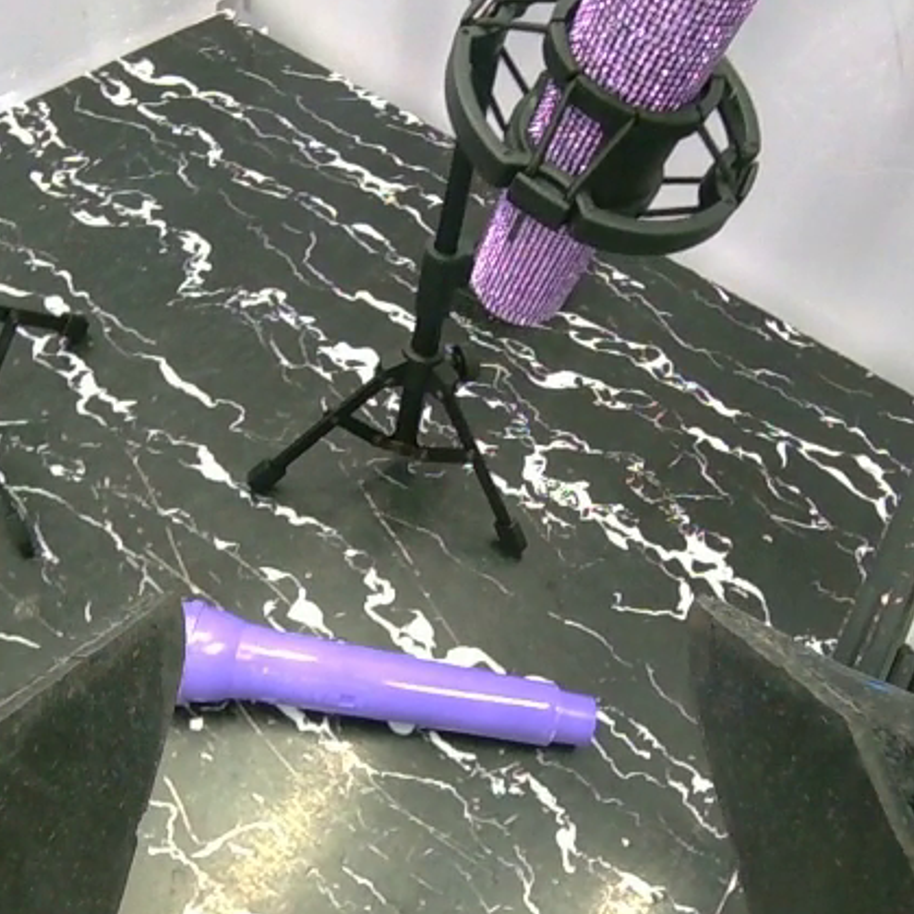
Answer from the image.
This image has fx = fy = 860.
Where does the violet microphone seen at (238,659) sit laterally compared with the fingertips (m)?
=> 0.094 to the left
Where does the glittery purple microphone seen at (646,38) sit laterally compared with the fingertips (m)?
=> 0.052 to the right
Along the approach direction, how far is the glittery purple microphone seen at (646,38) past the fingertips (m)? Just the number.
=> 0.144
